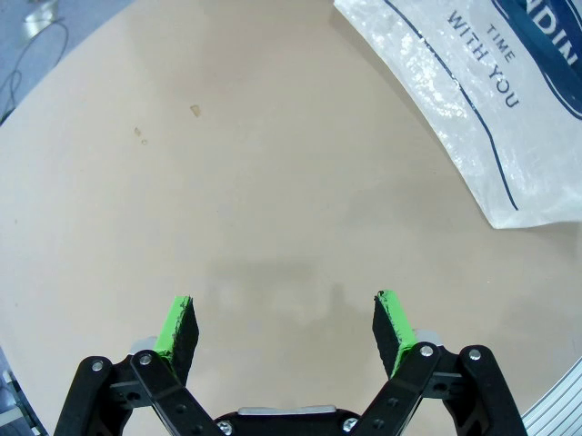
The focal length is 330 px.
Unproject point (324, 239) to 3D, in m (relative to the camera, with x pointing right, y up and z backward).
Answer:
(0.026, -0.013, -0.249)

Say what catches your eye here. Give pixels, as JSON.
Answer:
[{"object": "shopping bag", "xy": [473, 101]}]

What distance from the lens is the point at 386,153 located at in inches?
9.83

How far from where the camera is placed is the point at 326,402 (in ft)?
0.781

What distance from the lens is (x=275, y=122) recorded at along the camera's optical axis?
25.9cm

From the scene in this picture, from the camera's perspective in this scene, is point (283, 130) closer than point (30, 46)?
Yes

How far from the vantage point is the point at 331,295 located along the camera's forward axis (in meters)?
0.245

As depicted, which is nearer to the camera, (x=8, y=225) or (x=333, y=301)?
(x=333, y=301)

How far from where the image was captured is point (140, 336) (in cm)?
25.5

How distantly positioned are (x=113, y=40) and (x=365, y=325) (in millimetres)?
378

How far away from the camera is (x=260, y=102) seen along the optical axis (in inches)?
10.32

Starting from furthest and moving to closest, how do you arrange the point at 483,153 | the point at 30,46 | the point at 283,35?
1. the point at 30,46
2. the point at 283,35
3. the point at 483,153

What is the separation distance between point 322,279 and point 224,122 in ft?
0.495

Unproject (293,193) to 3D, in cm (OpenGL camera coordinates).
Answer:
(0.2, 2.3, -25.4)

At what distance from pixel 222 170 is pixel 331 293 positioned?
13.0 centimetres

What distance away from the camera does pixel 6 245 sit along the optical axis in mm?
279

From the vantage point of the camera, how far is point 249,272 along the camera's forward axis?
0.826 feet

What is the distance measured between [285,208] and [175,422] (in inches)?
7.68
